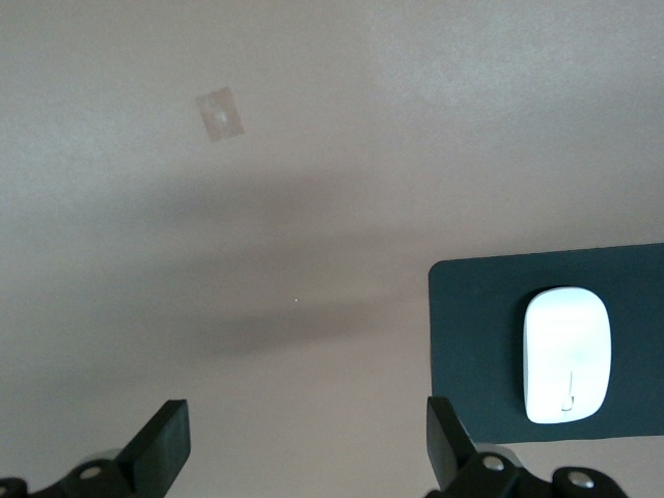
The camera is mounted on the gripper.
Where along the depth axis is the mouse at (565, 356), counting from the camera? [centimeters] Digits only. 28.1
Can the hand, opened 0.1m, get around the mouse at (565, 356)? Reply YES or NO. YES.
